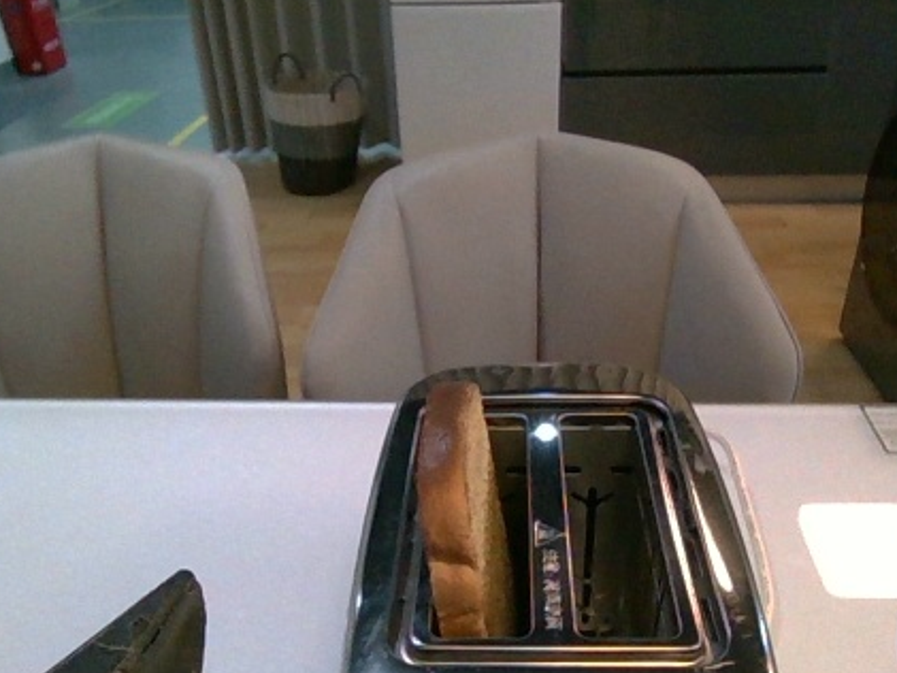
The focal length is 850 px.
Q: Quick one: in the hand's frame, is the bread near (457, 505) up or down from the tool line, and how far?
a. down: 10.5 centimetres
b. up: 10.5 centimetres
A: a
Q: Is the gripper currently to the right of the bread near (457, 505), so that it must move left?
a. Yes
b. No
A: a
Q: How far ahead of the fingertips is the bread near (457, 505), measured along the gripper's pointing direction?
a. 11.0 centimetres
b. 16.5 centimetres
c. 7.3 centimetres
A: b
